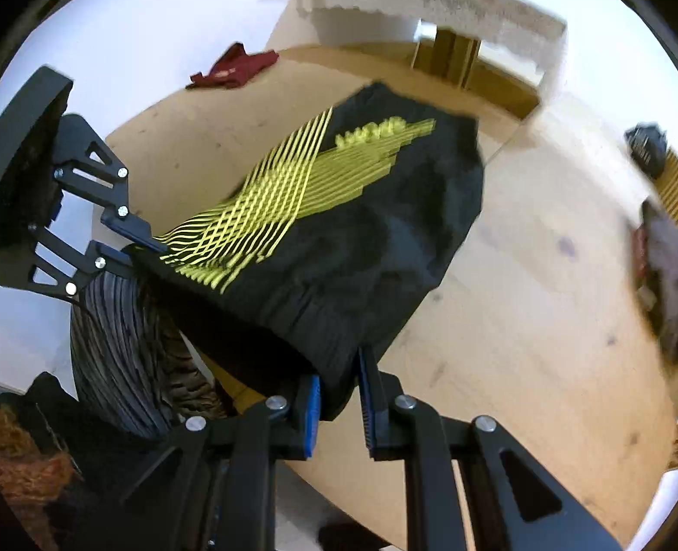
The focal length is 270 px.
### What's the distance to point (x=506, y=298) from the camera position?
21.0 cm

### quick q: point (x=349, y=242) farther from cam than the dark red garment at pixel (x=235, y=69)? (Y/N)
N

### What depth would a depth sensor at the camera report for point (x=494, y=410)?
16.3 cm

